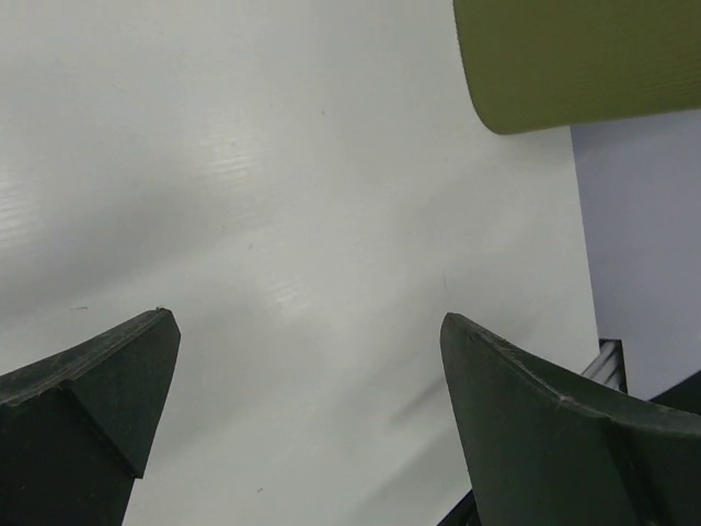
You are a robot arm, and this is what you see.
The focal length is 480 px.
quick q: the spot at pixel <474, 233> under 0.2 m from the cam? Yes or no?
no
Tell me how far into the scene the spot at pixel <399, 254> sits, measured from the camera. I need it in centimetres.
Depth: 40.7 cm.
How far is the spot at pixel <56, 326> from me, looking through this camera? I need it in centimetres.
23.4 cm from the camera.
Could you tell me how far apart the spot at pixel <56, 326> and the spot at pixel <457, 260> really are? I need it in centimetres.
34.1 cm or so.
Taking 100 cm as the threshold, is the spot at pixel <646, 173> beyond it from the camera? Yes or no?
no
